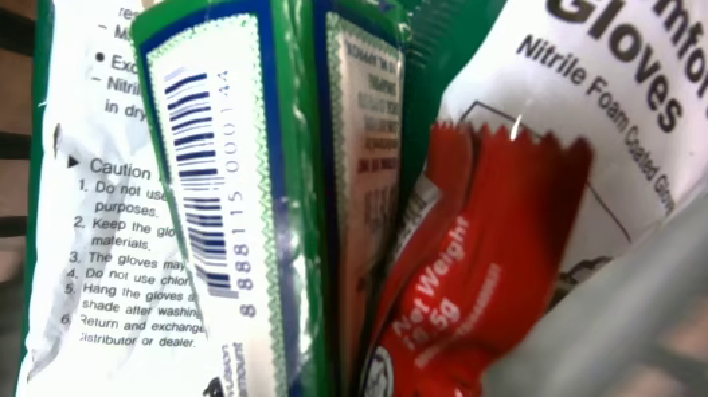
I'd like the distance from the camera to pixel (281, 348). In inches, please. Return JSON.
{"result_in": 2.4}
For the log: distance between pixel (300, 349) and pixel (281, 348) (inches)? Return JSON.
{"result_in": 0.1}
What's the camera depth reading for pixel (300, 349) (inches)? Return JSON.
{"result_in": 2.4}
